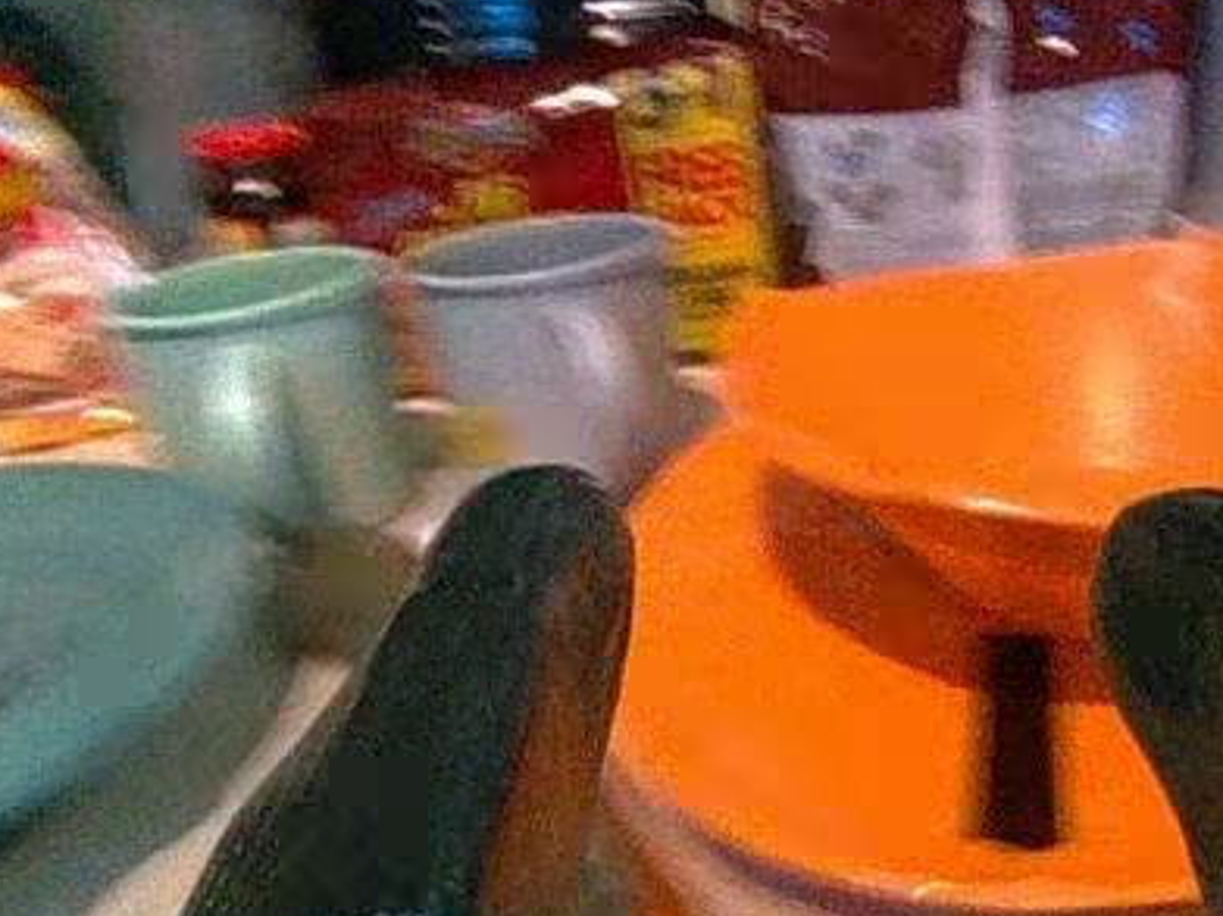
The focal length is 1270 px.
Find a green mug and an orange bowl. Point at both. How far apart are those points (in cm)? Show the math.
Green mug: at (264, 379), depth: about 34.8 cm
Orange bowl: at (1158, 411), depth: about 35.2 cm
Gap in the image plane: about 24.8 cm
Depth gap = 35.2 - 34.8 = 0.4 cm
Total distance = sqrt(gap in the image plane^2 + depth gap^2) = sqrt(24.8^2 + 0.4^2) = 24.8 cm
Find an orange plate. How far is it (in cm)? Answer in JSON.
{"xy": [811, 739], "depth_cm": 25.8}
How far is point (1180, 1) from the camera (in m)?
0.466
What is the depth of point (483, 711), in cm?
6.7
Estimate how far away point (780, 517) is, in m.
0.348
